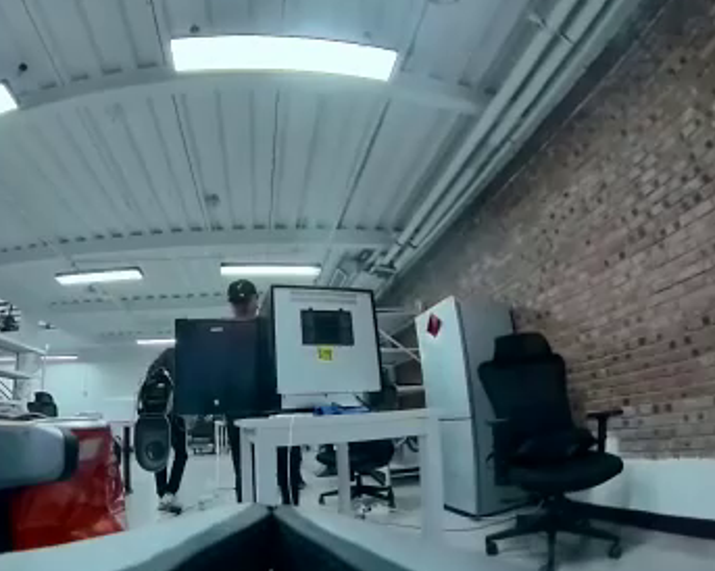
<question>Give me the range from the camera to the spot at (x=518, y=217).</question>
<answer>In camera coordinates, the spot at (x=518, y=217) has a depth of 2.5 metres.</answer>
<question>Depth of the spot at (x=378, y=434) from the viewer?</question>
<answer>The spot at (x=378, y=434) is at a depth of 0.8 metres.</answer>
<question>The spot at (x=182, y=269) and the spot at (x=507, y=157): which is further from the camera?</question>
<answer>When the spot at (x=182, y=269) and the spot at (x=507, y=157) are compared by camera distance, the farther is the spot at (x=182, y=269).</answer>
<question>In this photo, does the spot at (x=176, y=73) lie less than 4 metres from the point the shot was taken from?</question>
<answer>yes</answer>
